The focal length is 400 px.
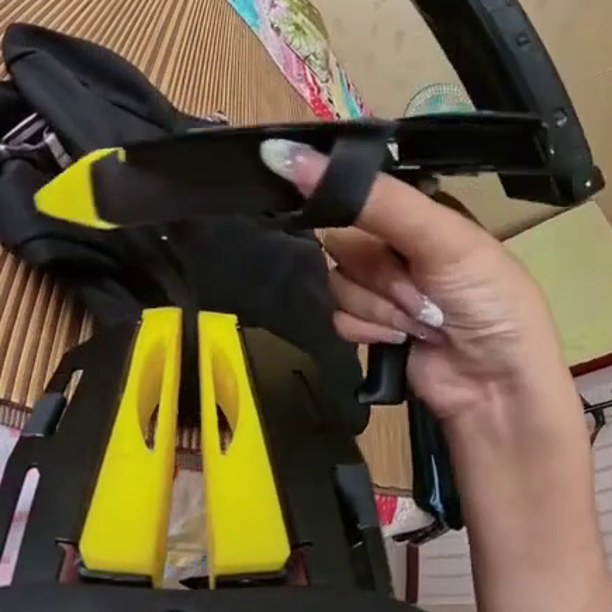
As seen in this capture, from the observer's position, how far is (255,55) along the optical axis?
0.798 metres

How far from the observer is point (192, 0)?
0.612 metres

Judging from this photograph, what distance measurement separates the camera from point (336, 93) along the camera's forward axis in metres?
1.459

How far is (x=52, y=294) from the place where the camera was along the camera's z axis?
233 mm

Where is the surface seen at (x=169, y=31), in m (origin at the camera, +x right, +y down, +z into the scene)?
(-0.179, -0.419, 0.495)

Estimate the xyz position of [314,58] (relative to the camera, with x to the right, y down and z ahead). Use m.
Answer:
(0.074, -0.871, 1.280)

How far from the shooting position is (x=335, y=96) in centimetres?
140.1

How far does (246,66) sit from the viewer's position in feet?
2.375

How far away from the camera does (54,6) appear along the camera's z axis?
29.8 cm

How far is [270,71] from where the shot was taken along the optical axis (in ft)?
2.801

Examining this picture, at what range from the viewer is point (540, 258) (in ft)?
8.626

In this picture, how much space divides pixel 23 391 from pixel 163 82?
1.380ft

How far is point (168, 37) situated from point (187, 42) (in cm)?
5.6

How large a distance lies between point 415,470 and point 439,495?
0.268 feet

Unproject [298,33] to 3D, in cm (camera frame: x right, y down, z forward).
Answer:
(2.8, -94.3, 121.9)
